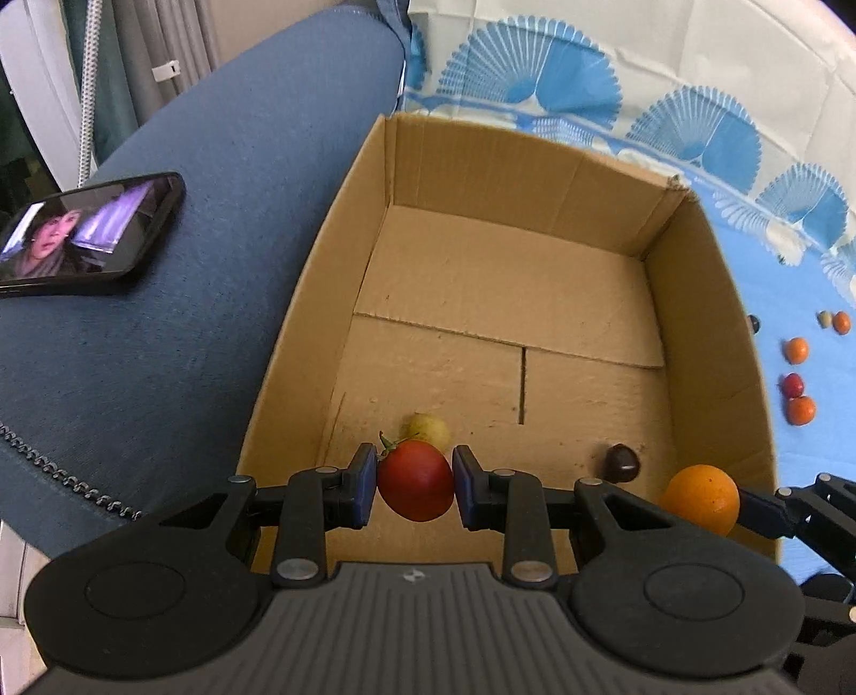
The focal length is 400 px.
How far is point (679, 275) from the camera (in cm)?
28.9
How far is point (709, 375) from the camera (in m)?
0.235
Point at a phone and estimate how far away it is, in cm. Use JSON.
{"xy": [86, 236], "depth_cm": 14.6}
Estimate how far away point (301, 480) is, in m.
0.094
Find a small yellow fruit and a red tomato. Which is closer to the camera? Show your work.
Small yellow fruit: pixel (428, 428), depth: about 24.0 cm
Red tomato: pixel (416, 488), depth: about 13.5 cm
Comparison: 13.5 < 24.0
Closer: red tomato
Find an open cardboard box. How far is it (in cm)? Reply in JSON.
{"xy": [696, 300], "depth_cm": 26.2}
